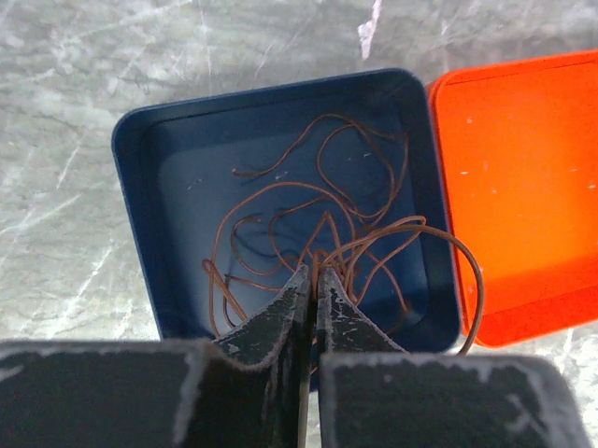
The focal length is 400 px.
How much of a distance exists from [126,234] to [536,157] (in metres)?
0.31

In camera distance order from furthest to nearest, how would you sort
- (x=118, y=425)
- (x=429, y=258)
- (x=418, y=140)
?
(x=429, y=258) → (x=418, y=140) → (x=118, y=425)

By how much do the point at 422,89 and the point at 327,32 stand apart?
9.2 centimetres

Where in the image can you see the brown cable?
[315, 204]

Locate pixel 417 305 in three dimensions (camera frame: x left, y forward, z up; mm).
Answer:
(-92, 304, -63)

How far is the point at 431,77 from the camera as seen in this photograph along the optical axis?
294 millimetres

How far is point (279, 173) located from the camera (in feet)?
0.95

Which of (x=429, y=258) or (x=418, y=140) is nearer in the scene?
(x=418, y=140)

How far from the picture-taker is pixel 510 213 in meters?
0.31

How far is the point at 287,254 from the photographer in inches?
11.61

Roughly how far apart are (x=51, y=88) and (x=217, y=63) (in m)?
0.11

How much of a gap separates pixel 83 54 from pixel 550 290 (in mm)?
389

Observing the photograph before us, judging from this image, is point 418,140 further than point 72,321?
No

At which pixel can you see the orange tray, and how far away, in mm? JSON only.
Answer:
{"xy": [537, 178], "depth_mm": 307}

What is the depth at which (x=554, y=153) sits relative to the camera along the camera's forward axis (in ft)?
1.00

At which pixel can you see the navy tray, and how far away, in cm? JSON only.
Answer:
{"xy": [138, 168], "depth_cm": 26.7}

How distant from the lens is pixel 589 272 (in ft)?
1.04

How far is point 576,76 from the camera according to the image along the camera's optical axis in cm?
30.1

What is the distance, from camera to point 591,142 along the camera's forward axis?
0.31 m

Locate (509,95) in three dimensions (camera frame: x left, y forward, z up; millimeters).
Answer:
(-163, 298, 100)
